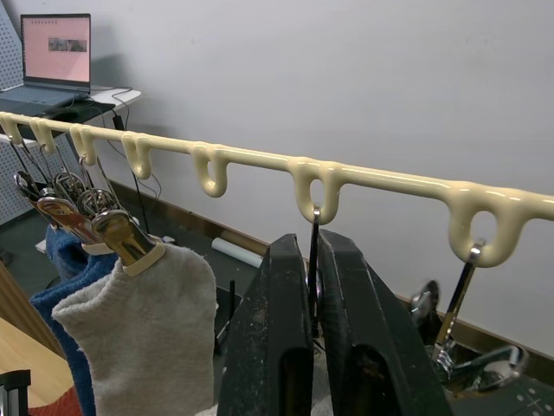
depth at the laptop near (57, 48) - 103 cm.
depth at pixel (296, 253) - 8 cm.
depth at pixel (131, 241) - 16 cm.
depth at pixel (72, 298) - 17 cm.
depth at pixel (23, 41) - 108 cm.
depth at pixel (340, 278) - 7 cm.
